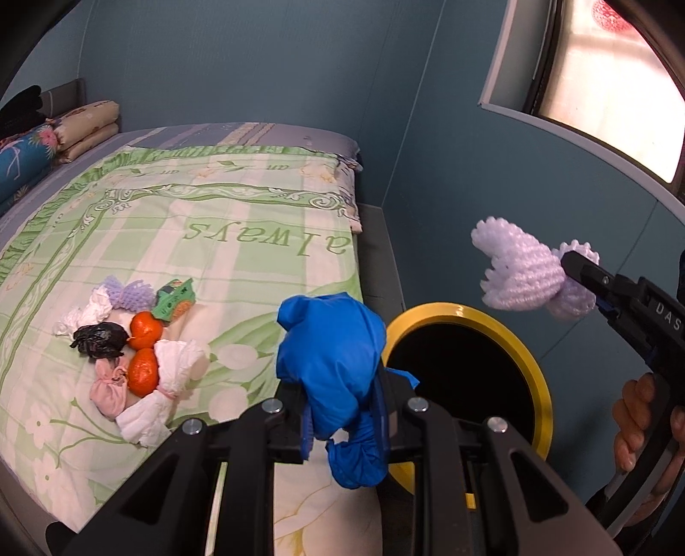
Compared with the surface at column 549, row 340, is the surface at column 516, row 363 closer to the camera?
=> Yes
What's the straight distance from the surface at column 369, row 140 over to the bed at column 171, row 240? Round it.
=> The bed at column 171, row 240 lies at a distance from the surface at column 369, row 140 of about 1.41m.
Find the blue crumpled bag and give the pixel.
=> column 332, row 385
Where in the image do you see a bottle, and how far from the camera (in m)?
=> The camera can't see the bottle from here.
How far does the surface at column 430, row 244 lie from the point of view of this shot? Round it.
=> From the viewpoint of this photo, the surface at column 430, row 244 is 0.96m away.
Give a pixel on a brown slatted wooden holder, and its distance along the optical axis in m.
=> The camera can't see the brown slatted wooden holder from here.
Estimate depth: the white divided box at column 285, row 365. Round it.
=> I can't see the white divided box here.
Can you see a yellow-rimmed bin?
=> Yes
